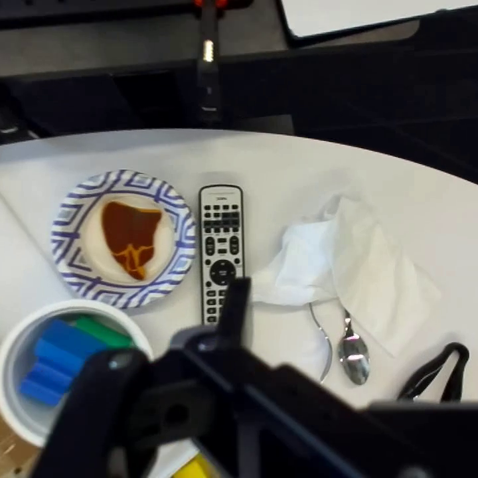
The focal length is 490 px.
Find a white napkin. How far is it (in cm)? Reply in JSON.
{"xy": [341, 261], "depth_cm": 57.2}
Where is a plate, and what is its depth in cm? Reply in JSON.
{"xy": [93, 274], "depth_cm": 54.1}
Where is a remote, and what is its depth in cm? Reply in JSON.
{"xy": [220, 196], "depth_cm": 56.1}
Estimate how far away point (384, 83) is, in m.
1.443
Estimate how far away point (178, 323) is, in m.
0.573
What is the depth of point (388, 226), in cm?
61.8
